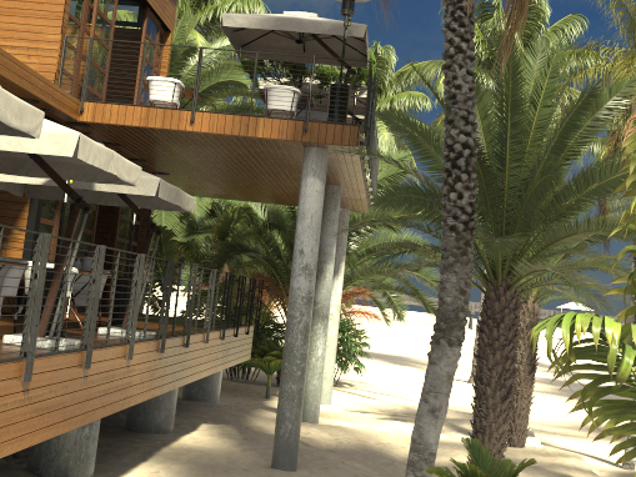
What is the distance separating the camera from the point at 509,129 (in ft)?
46.6

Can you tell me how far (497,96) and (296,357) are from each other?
4940 millimetres

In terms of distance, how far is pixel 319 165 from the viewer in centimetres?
1682

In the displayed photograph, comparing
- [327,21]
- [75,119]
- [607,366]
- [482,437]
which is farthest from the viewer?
[327,21]

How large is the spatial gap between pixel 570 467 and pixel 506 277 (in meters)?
6.96

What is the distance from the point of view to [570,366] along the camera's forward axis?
6.39m

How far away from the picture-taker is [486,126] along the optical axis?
14.8 metres

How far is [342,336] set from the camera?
33.2 m

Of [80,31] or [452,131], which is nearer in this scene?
[452,131]

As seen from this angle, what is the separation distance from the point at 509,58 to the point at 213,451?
7.50 m

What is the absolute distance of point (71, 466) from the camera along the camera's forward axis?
44.0 ft

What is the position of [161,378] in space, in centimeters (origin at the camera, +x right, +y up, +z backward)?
(-199, -178, -1426)

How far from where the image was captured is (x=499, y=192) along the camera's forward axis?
14007 mm

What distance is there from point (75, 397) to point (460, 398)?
2667 centimetres

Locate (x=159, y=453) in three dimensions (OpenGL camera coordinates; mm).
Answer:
(-2291, -3089, -16239)

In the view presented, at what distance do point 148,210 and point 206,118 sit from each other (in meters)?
7.77

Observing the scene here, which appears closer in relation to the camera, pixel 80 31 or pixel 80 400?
pixel 80 400

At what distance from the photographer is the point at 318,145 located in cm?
1661

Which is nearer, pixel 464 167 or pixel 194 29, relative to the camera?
pixel 464 167

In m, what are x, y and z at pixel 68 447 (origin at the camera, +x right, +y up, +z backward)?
(-2.98, -2.48, -13.39)

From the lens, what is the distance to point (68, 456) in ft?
43.9

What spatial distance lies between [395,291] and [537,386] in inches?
674

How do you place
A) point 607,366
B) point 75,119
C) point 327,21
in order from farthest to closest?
point 327,21
point 75,119
point 607,366
